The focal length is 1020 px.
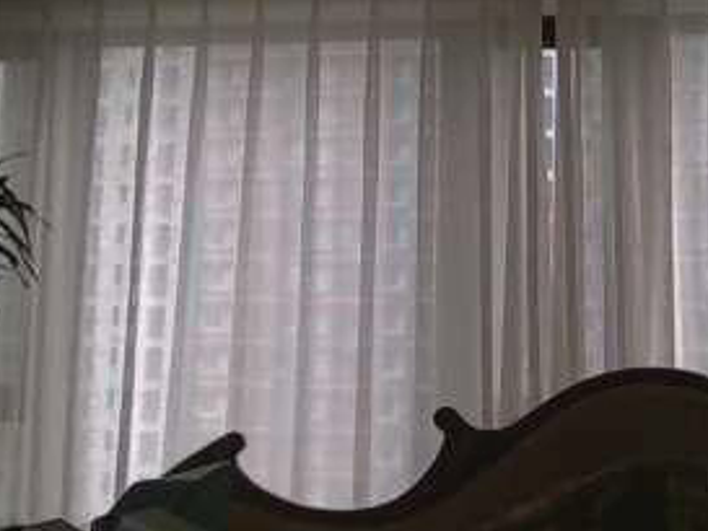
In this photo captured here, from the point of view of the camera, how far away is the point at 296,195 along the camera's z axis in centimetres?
329.2

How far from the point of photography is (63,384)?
132.94 inches

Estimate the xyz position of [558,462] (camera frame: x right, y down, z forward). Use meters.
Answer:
(0.491, 0.469, 2.399)

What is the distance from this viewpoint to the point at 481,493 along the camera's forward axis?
8.024 ft

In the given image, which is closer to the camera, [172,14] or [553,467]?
[553,467]

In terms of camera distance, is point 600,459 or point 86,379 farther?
point 86,379

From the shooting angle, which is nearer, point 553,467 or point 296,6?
point 553,467

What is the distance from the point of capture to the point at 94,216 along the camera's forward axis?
11.248ft

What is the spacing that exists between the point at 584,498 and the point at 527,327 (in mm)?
966

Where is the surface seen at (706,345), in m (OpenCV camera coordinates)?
(1.072, 0.243, 3.014)

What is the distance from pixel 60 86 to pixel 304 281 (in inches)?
43.29

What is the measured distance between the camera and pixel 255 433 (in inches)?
125.62

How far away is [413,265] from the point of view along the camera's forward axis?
319.3cm

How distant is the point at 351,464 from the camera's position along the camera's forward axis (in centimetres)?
314.6

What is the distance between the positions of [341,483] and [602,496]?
1.14 meters

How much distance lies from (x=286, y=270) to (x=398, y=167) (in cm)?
48.5

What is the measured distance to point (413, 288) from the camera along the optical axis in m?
3.18

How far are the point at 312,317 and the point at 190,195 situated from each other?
0.58 meters

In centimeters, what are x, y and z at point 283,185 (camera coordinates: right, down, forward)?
(-21.9, -26.2, 330.3)

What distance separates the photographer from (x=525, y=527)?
2199mm

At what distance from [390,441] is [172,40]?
1.52 m
